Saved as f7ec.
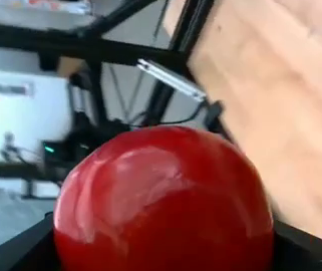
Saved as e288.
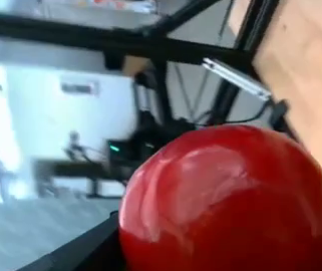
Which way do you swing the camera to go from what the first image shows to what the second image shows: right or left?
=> left
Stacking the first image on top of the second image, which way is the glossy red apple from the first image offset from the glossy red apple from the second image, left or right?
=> left
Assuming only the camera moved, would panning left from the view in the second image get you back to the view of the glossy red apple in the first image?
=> no
